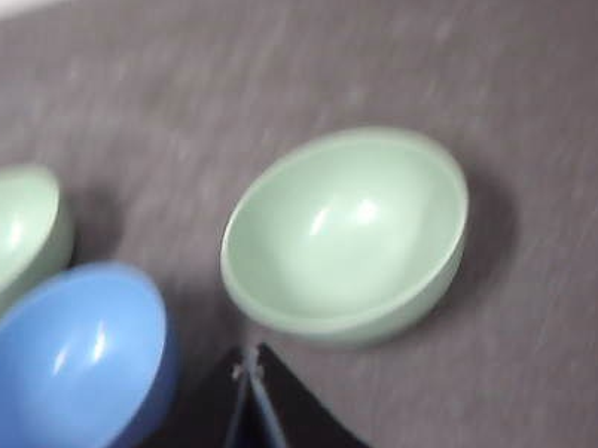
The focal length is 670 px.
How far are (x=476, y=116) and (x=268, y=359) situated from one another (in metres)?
0.361

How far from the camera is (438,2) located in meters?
0.545

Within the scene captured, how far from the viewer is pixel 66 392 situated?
1.379 feet

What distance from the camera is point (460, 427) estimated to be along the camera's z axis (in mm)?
326

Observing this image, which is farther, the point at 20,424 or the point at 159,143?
the point at 159,143

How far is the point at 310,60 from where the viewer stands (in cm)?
56.2

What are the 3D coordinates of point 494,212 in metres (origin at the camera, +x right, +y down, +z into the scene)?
(0.113, -0.007, 0.400)

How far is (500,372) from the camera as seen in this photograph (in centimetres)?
33.6

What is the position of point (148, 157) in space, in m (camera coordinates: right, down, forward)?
(-0.128, -0.057, 0.560)

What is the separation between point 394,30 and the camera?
0.543 m

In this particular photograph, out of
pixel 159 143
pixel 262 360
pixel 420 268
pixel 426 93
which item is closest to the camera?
pixel 262 360

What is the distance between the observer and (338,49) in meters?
0.557

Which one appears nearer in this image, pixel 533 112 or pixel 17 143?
pixel 533 112

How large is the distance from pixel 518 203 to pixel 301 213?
126mm

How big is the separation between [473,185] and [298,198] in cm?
10.6

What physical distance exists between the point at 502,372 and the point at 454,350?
0.086ft

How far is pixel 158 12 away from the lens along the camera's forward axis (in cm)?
72.1

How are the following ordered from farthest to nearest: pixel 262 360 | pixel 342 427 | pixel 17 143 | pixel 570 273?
pixel 17 143, pixel 570 273, pixel 262 360, pixel 342 427

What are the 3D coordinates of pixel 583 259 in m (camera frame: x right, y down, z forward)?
(0.146, 0.019, 0.359)

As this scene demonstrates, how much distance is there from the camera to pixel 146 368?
41.0 cm

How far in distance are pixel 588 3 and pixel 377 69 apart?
0.147 metres

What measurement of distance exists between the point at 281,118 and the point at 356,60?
0.076m
